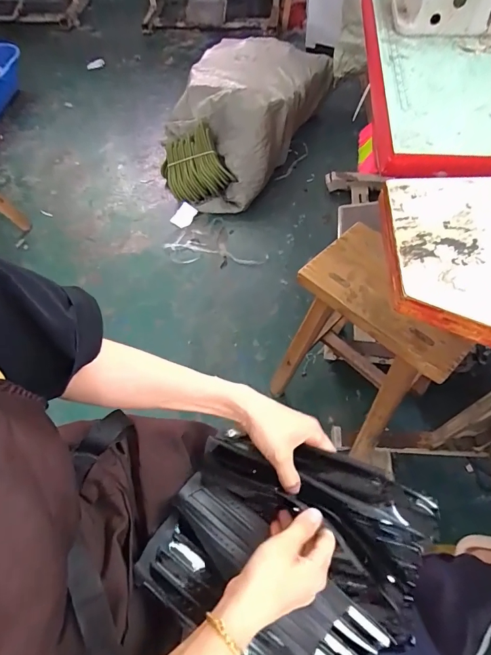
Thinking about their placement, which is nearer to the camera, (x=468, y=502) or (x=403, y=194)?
(x=403, y=194)

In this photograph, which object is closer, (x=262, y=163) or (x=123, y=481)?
(x=123, y=481)

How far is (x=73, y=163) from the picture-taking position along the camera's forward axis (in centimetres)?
161.1

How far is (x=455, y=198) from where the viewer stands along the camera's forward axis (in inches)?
17.92

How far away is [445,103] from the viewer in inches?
20.61

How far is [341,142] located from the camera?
1.546 meters

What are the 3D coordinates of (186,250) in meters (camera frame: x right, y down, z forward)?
(-0.220, -0.288, 1.413)

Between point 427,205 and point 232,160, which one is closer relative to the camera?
point 427,205

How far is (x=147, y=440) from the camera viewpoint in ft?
1.495

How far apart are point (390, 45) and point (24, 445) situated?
0.744 meters

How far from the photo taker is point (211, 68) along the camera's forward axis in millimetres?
1462

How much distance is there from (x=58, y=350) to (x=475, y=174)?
20.07 inches

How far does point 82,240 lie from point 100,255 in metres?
0.099

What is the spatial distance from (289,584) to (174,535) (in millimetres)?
144

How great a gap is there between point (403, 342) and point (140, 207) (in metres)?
1.316

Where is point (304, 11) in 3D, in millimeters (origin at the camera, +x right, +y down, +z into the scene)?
(282, -1519, 1817)

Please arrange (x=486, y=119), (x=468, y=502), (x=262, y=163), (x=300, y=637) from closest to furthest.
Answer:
(x=300, y=637) → (x=486, y=119) → (x=468, y=502) → (x=262, y=163)

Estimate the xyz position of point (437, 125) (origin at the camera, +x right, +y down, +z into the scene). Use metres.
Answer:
(0.255, -0.268, 0.502)

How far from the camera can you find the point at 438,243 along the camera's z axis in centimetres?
42.7

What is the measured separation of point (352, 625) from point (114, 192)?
163.2cm

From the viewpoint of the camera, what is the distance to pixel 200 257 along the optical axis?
139.7cm

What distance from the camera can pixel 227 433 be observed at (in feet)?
1.537

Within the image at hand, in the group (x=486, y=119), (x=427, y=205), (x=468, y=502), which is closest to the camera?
(x=427, y=205)
